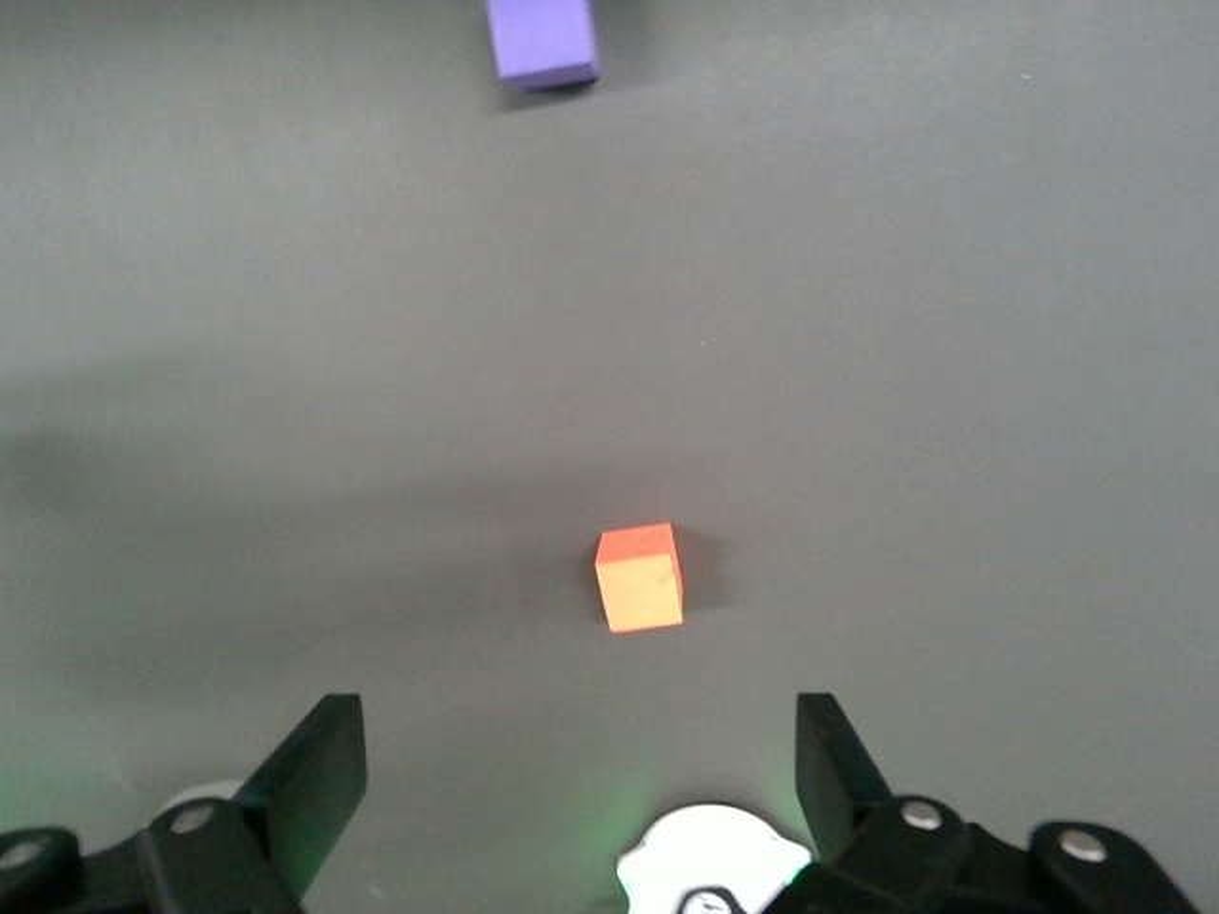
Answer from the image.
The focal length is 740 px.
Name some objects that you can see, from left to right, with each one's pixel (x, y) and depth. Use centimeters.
white plastic object: [227, 789]; 76.3 cm
purple block: [538, 44]; 47.5 cm
orange cube: [639, 574]; 58.8 cm

